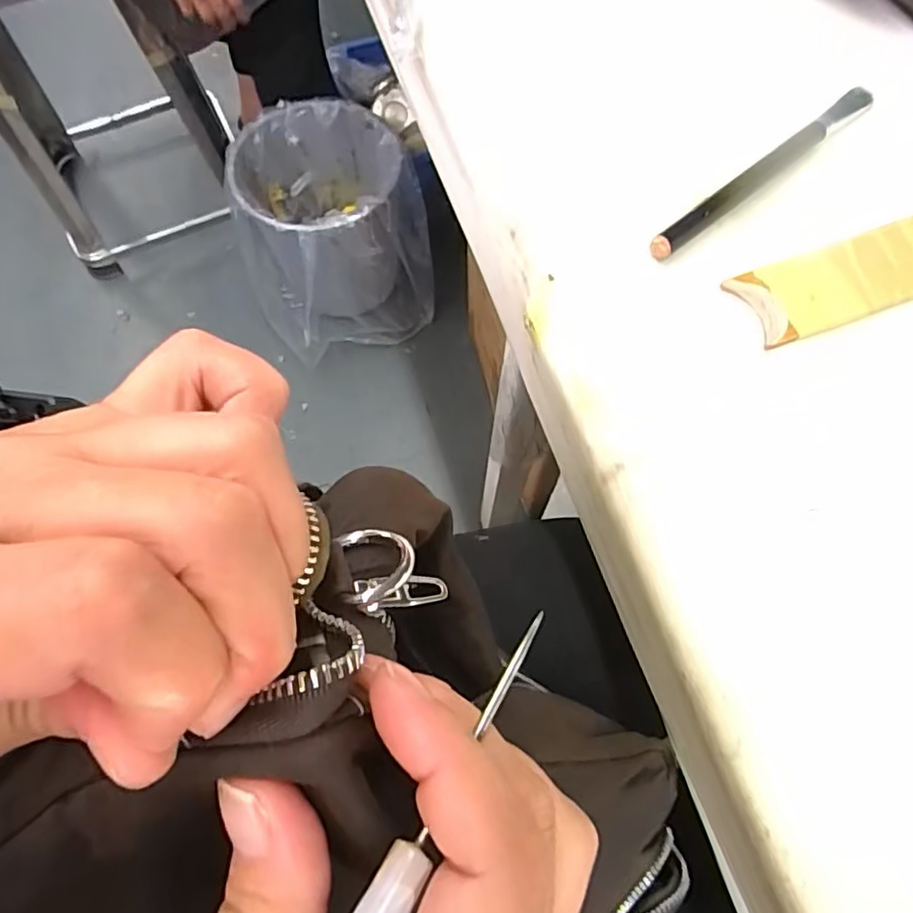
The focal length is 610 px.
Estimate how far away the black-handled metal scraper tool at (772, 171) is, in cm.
27.0
